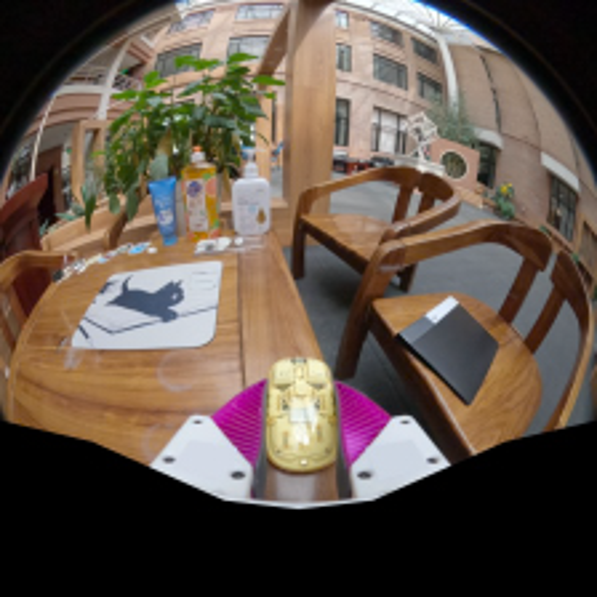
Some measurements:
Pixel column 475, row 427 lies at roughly 11.5 in from the camera.
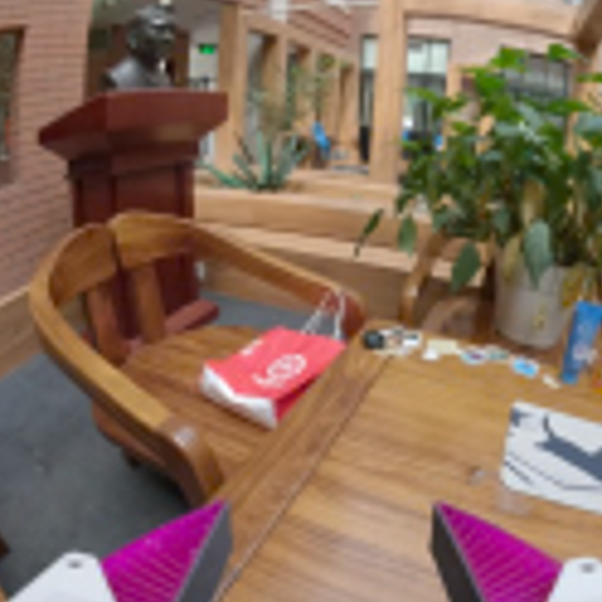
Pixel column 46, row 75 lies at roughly 59.7 in from the camera.
